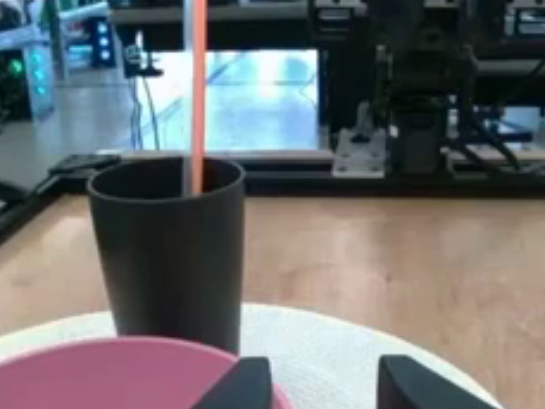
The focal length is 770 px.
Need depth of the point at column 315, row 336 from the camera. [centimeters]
50cm.
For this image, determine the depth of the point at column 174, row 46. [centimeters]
126cm.
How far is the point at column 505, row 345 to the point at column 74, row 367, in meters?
I'd say 0.28m.
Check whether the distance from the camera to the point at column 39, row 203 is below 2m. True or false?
True.
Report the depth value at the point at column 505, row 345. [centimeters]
49cm, roughly.
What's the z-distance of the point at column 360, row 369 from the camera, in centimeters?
I'd estimate 46cm.
